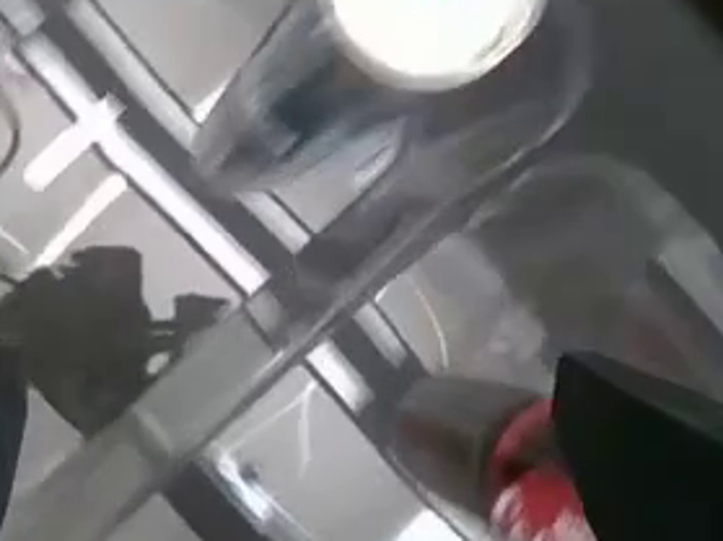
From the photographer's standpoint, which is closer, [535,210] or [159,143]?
[159,143]

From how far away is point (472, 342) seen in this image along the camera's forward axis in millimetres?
352

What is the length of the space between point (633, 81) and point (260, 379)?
20.3 centimetres

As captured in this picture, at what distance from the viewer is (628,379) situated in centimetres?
10.1

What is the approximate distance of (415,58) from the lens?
19.4 cm

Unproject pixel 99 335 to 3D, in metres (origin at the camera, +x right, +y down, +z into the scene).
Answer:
(-0.099, 0.025, 0.307)

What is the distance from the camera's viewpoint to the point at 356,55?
19.5 cm

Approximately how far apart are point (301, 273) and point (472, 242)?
72 mm

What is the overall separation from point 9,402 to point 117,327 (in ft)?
0.728

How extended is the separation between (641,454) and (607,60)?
307 mm

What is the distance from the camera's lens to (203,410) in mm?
318

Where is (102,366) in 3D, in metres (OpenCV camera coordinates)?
(-0.098, 0.037, 0.307)

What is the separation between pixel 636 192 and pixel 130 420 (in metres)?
0.229

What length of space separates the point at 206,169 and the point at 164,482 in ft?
0.398

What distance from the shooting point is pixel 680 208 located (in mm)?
381

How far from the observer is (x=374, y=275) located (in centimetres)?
34.0

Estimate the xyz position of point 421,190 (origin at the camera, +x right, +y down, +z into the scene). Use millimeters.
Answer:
(22, -33, 345)

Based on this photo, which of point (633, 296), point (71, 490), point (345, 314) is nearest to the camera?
point (71, 490)

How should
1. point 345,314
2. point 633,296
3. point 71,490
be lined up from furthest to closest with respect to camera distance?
point 633,296, point 345,314, point 71,490

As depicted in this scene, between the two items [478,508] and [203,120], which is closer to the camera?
[203,120]

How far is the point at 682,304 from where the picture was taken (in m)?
0.380

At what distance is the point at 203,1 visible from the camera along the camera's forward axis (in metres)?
0.321
